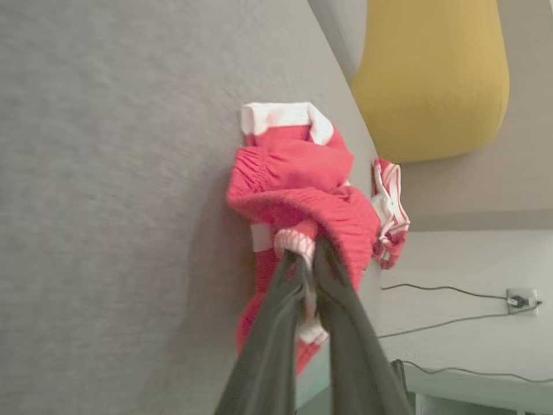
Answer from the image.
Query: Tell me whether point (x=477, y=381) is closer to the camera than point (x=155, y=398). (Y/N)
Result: N
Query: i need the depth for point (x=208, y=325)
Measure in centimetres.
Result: around 17.0 cm
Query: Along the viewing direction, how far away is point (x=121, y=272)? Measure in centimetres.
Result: around 12.8 cm
